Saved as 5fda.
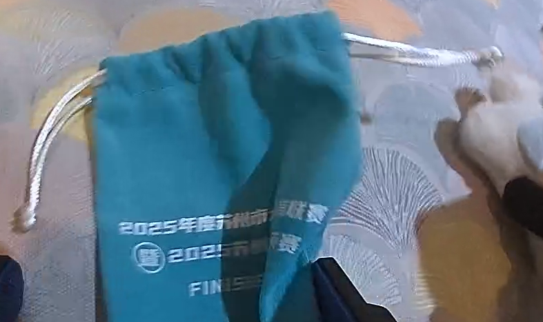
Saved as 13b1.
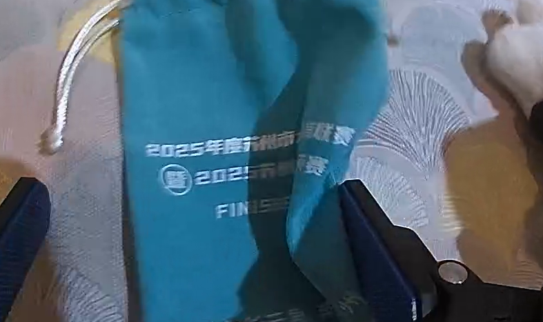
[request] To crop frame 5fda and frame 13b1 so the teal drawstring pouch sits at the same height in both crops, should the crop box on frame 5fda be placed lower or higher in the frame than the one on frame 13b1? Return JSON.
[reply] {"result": "lower"}
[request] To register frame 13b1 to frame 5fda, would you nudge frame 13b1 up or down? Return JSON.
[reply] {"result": "down"}
